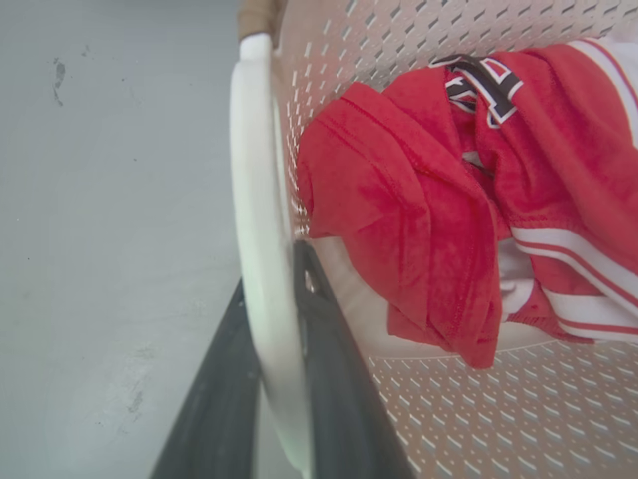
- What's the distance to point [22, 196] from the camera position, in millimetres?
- Approximately 255 millimetres.
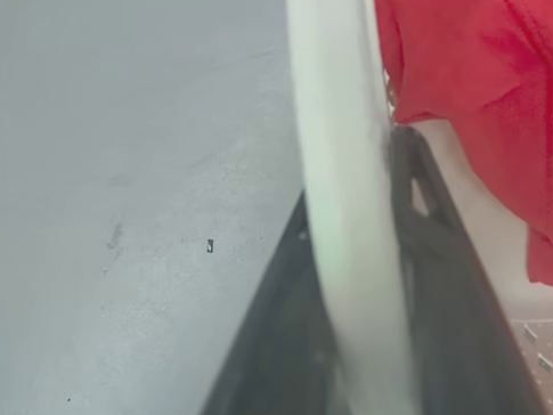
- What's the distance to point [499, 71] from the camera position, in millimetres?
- Approximately 191 millimetres.
